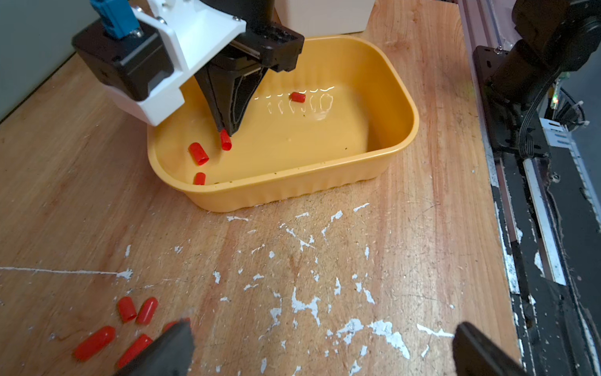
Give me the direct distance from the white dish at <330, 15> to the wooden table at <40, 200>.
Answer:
Measured in 3D, the distance from the white dish at <330, 15> to the wooden table at <40, 200> is 40.1cm.
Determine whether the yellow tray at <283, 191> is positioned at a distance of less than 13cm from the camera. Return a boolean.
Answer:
false
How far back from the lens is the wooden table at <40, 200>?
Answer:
From where the picture was taken, the wooden table at <40, 200> is about 26.9cm away.
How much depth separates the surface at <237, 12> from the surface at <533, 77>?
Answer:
The front-to-back separation from the surface at <237, 12> back to the surface at <533, 77> is 11.8cm.
